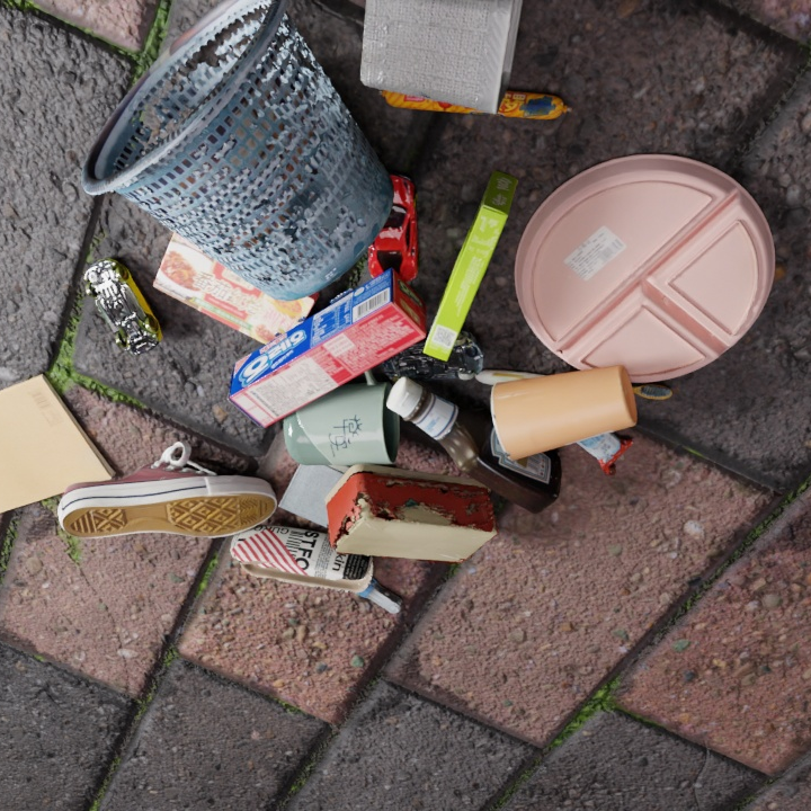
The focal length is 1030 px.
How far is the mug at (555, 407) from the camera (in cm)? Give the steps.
Edge pixels: (493, 424), (632, 388)
True size ≈ 13.7 cm
Apparent size = √((632 - 493)² + (424 - 388)²) = 144 px
Distance from the camera = focal length × true size / apparent size = 1030 × 13.7 / 144 = 98.0 cm
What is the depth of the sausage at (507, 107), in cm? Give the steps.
Edge pixels: (380, 94), (568, 108)
True size ≈ 16.0 cm
Apparent size = √((568 - 380)² + (108 - 94)²) = 189 px
Distance from the camera = focal length × true size / apparent size = 1030 × 16.0 / 189 = 87.2 cm
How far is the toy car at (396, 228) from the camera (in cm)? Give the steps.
Edge pixels: (405, 176), (398, 277)
True size ≈ 9.4 cm
Apparent size = √((405 - 398)² + (277 - 176)²) = 101 px
Distance from the camera = focal length × true size / apparent size = 1030 × 9.4 / 101 = 95.9 cm
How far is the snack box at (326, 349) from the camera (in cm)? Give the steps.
Edge pixels: (232, 402), (418, 296)
True size ≈ 20.7 cm
Apparent size = √((418 - 232)² + (402 - 296)²) = 214 px
Distance from the camera = focal length × true size / apparent size = 1030 × 20.7 / 214 = 99.6 cm
